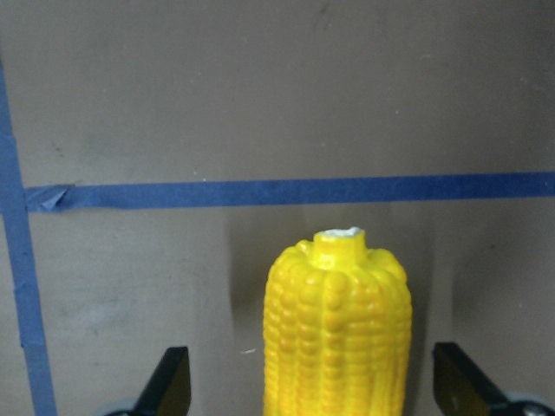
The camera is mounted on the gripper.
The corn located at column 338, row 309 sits 0.047 m from the gripper's fingertips.
